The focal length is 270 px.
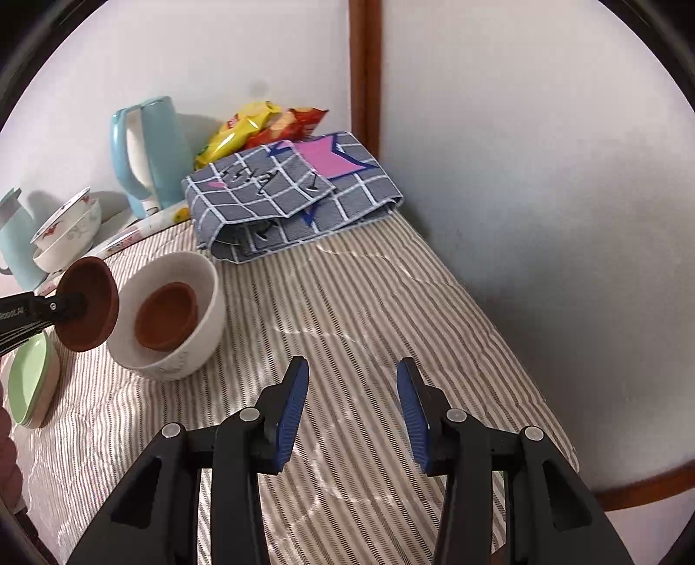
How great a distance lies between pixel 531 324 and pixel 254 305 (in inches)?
13.74

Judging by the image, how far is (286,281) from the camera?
0.268m

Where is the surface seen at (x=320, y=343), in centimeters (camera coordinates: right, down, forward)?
(-2.7, 4.0, 22.4)

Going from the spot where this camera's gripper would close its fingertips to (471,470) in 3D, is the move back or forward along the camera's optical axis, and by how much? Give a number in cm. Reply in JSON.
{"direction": "back", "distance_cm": 7.6}

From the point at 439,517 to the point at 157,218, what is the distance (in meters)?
0.486

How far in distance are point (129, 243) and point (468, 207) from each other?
536 mm

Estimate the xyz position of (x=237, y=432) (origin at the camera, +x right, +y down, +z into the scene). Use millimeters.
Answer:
(-34, 40, 67)

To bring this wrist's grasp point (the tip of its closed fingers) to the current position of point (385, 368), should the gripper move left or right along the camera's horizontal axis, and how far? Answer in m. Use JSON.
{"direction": "right", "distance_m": 0.025}

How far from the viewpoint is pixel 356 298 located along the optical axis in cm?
25.4

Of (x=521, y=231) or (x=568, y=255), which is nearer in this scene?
(x=568, y=255)

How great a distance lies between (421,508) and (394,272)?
0.221m

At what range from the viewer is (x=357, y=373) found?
0.207 metres

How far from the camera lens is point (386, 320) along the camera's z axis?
0.239m

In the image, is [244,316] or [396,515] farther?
[244,316]

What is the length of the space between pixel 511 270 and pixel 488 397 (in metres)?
0.208

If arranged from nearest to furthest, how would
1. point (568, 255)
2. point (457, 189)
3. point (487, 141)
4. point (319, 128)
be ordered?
point (568, 255) → point (487, 141) → point (457, 189) → point (319, 128)

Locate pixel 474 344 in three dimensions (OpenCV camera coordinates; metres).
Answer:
(0.111, 0.044, 0.223)

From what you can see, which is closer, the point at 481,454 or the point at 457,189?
the point at 481,454

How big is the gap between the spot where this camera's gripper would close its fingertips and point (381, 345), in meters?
0.097

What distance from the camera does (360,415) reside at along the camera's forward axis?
0.185m

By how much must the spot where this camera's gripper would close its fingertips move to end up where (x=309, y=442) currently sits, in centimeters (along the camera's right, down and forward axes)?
(-3.2, 6.9, 4.1)

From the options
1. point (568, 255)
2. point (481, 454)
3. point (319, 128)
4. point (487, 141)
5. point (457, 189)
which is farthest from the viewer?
point (319, 128)

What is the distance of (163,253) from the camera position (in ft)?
0.987

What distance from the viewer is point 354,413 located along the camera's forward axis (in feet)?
0.610

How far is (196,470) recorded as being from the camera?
0.202 ft

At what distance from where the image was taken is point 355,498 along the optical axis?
0.475 feet

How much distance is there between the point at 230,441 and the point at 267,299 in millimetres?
200
